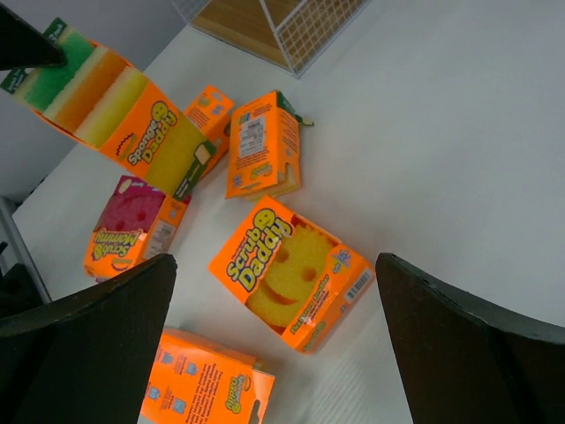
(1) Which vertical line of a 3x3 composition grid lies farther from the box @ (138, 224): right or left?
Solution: right
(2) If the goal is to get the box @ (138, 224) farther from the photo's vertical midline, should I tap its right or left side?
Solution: right
